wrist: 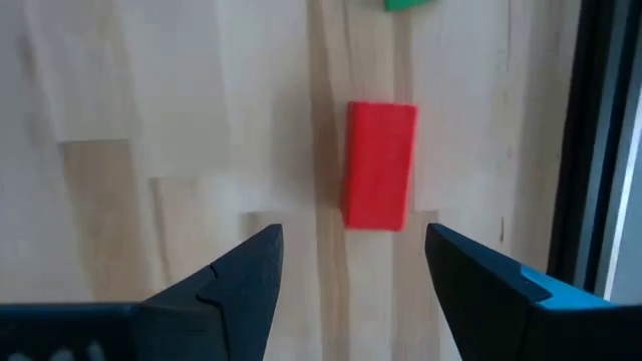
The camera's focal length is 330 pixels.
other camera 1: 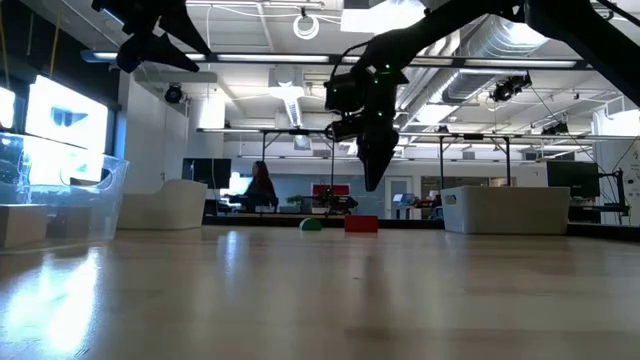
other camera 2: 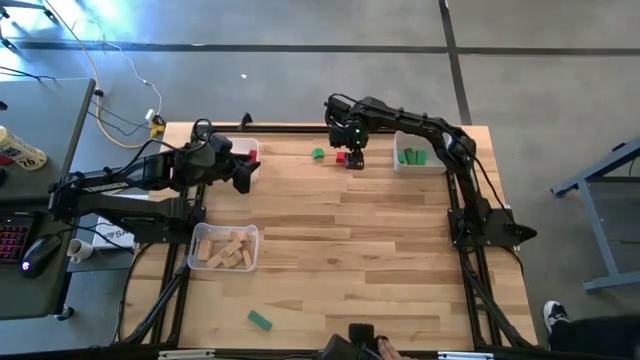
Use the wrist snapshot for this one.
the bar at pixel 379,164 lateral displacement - right: 0.013 meters
